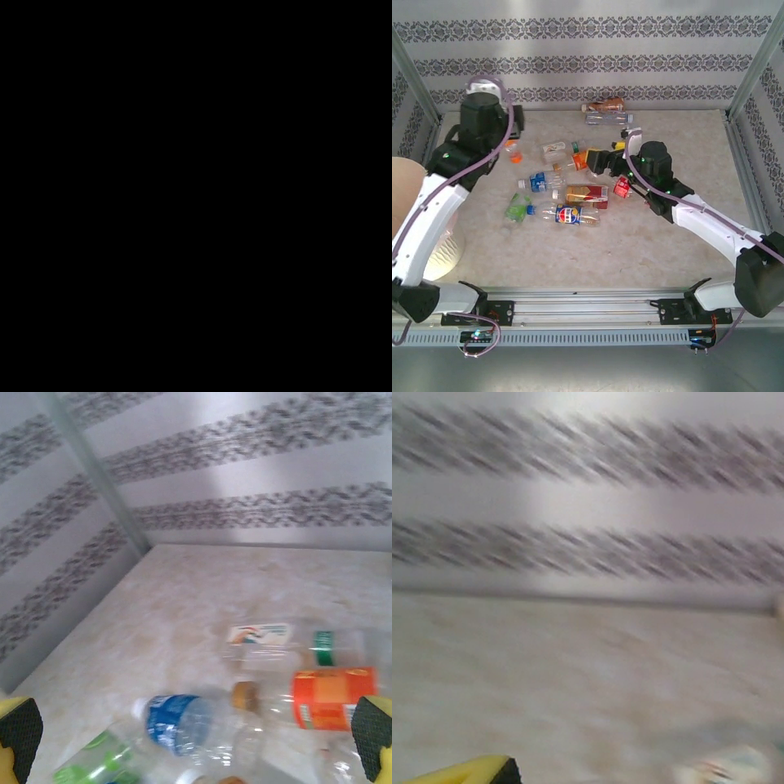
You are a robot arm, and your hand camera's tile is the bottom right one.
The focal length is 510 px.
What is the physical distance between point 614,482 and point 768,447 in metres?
0.15

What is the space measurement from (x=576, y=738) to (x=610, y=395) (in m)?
0.33

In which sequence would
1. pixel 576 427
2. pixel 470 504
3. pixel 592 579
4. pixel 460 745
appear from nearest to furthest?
1. pixel 576 427
2. pixel 460 745
3. pixel 470 504
4. pixel 592 579

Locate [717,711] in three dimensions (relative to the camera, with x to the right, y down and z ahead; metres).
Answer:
(0.137, 0.131, 0.525)

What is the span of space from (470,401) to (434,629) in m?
0.26

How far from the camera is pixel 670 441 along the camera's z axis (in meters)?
0.48

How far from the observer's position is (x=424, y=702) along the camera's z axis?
1.801 ft

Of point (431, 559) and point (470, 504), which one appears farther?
point (431, 559)

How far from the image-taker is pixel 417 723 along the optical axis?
0.53 meters

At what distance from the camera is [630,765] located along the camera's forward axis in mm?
491

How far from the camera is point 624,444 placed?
487 millimetres

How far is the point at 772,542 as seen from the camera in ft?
1.81

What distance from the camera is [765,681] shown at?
21.57 inches

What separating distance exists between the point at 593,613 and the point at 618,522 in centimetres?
12.5

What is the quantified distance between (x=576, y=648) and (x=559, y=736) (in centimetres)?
11.0

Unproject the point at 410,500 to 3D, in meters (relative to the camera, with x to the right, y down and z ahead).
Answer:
(-0.181, -0.091, 0.564)

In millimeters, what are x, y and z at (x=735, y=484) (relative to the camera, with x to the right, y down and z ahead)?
(149, -104, 504)

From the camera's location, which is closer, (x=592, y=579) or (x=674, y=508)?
(x=674, y=508)

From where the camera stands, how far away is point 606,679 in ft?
1.83

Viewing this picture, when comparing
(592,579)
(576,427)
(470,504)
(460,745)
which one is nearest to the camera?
(576,427)

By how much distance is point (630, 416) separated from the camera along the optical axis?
0.47 m

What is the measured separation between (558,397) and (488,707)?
310mm

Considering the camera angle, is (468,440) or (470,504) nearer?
(468,440)
